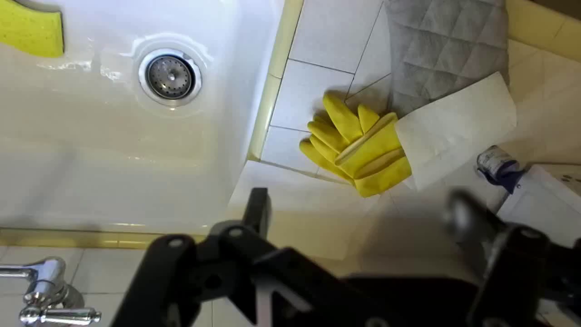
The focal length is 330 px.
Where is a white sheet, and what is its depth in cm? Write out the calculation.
Position in the image: (455, 127)
Opposite edges: (406, 156), (514, 102)
Span in the image = √((514 - 406)² + (156 - 102)²) = 121 px
Real span ≈ 18.7 cm
Distance = focal length × real span / span in the image = 330 × 18.7 / 121 = 51.0 cm
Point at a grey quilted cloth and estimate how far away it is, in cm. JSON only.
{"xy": [447, 49], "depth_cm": 47.5}
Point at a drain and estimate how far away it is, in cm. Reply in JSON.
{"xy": [170, 76], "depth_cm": 63.3}
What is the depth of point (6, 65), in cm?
55.7
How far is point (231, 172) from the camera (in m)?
0.620
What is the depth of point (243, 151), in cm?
57.6
